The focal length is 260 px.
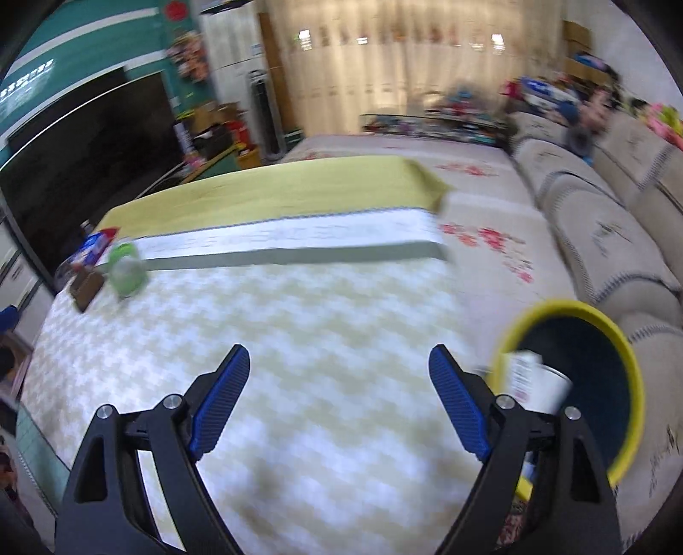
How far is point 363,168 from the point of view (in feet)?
1.05

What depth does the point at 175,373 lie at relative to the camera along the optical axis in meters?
0.18

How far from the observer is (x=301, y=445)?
5.36 inches

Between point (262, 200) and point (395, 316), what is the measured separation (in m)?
0.23

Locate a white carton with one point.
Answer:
(533, 379)

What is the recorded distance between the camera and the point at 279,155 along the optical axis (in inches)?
88.75

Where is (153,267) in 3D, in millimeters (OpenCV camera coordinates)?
(-236, -18, 274)

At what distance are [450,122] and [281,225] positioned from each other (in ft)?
7.66

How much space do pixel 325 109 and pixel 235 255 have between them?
2.71 meters

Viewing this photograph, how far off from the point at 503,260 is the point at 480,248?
0.11m

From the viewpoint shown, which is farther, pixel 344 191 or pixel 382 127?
pixel 382 127

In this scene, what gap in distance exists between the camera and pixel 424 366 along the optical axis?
163 mm

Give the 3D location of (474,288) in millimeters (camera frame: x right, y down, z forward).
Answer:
(470, 27, 823)

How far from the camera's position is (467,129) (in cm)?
181.0

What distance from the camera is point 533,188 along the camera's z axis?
112.1cm

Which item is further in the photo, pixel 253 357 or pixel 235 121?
pixel 235 121

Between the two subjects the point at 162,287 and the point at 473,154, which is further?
the point at 473,154

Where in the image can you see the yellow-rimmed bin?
(605, 324)

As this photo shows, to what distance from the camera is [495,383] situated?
0.18 meters
